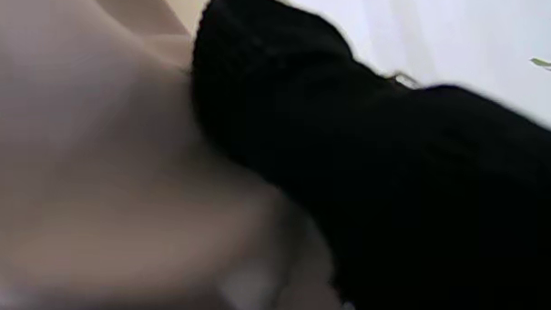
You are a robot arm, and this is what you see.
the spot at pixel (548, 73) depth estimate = 762 millimetres
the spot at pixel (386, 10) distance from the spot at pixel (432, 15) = 69 millimetres
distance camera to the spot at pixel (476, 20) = 717 millimetres
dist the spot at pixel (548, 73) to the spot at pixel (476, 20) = 130 millimetres
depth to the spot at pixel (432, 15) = 685 millimetres
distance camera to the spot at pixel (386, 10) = 653 millimetres
